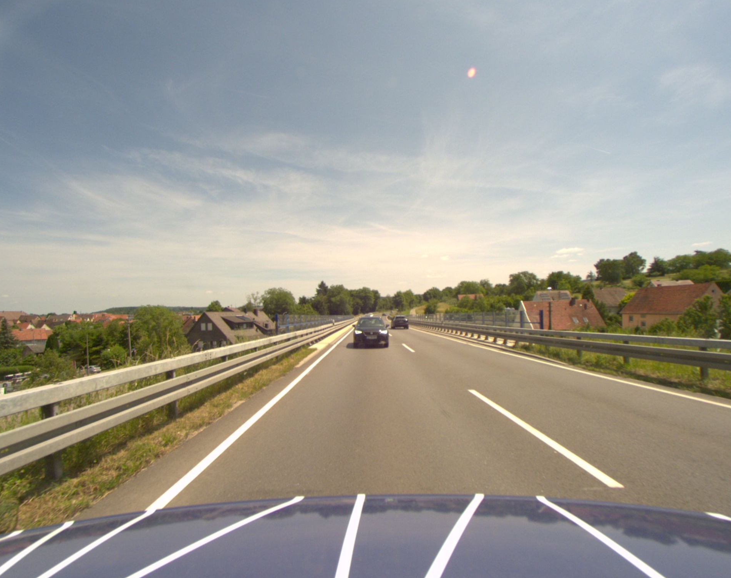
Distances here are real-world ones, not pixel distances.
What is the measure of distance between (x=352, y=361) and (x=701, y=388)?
933 centimetres

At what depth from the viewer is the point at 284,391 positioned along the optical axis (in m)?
7.75

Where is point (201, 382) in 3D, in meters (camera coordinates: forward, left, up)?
(5.55, 2.67, -1.52)

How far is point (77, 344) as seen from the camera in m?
69.8

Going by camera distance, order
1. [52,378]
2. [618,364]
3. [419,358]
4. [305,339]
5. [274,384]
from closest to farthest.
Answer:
[274,384] → [618,364] → [419,358] → [305,339] → [52,378]

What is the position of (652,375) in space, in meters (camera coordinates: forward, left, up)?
(8.42, -6.96, -2.11)

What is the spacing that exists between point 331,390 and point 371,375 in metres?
2.23

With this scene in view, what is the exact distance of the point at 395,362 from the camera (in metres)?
12.5

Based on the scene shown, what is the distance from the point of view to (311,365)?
38.1 feet

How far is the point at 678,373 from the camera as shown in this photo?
25.6 ft

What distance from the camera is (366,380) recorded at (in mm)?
9143

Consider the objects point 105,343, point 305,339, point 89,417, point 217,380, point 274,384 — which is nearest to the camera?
point 89,417

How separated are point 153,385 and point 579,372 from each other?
10.4m

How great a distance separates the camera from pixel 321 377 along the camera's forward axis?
9550 millimetres

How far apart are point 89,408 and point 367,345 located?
518 inches

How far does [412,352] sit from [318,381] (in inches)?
301

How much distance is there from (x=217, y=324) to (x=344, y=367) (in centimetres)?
5194

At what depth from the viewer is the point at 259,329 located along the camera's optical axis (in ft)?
220

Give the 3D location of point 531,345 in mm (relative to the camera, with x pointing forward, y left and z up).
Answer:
(13531, -6459, -2228)

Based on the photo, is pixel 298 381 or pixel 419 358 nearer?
pixel 298 381

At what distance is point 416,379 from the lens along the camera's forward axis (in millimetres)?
9061

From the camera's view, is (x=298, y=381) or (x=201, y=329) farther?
(x=201, y=329)

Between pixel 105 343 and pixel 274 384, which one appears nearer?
pixel 274 384
